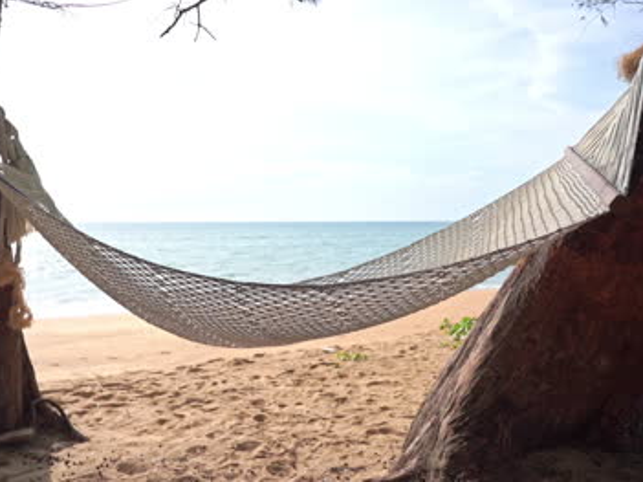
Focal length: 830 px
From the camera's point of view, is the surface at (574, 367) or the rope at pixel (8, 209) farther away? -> the rope at pixel (8, 209)
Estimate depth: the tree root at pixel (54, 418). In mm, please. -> 3421 millimetres
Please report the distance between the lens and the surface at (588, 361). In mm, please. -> 2462 millimetres
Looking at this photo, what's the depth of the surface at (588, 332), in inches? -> 96 inches
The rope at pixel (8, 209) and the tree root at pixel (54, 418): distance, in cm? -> 92 centimetres
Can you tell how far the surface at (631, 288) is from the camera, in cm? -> 238 centimetres
